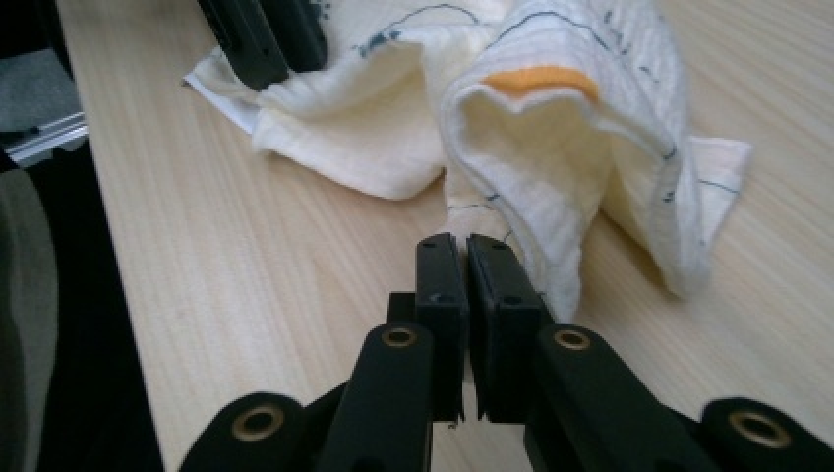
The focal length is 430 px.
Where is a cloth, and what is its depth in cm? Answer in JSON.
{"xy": [520, 95], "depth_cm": 9.5}
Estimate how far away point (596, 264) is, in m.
0.147
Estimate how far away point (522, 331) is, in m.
0.073
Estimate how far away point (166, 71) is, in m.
0.220
